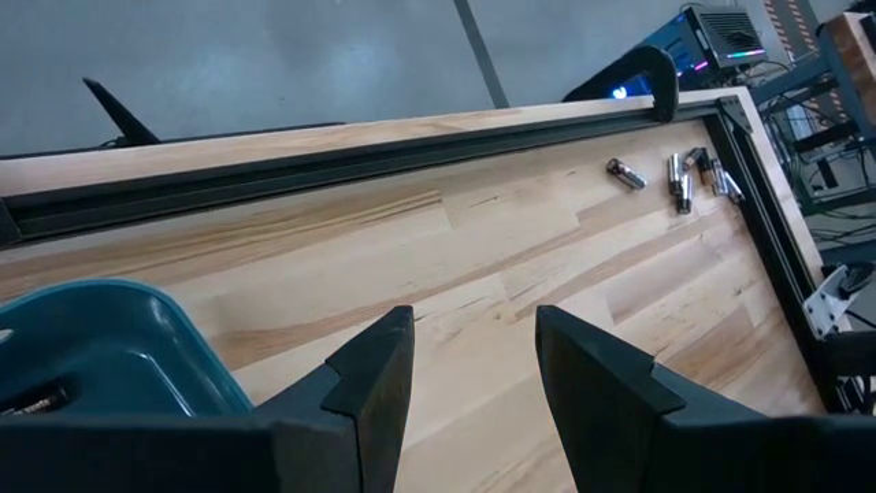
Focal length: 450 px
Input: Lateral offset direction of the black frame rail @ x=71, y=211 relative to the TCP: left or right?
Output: left
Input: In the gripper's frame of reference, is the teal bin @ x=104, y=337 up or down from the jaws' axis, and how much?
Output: down: 6.0 cm
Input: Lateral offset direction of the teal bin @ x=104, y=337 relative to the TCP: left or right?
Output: left
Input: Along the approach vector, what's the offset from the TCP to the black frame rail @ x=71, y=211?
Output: 12.0 cm
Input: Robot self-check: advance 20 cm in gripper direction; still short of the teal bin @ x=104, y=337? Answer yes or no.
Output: no
